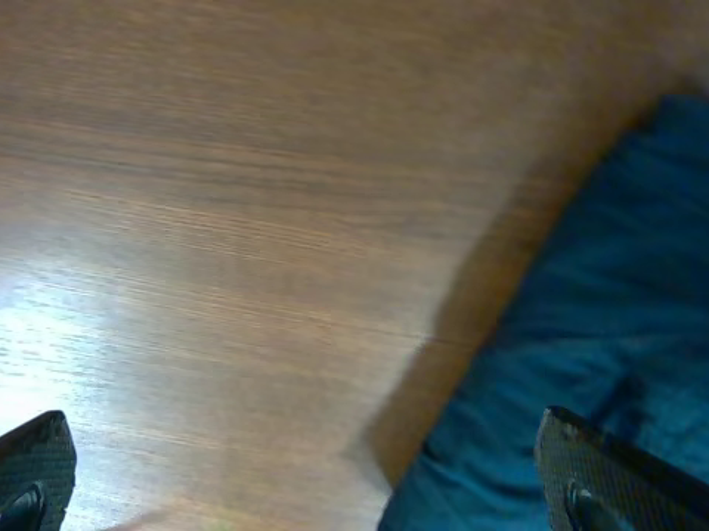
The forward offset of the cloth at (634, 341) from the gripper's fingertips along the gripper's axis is 12.7cm.
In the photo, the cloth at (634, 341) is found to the right of the gripper.
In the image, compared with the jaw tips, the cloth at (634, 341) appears higher.
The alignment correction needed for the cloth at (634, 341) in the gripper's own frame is 16.4cm right and 6.6cm down.
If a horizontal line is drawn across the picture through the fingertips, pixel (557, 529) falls below it.
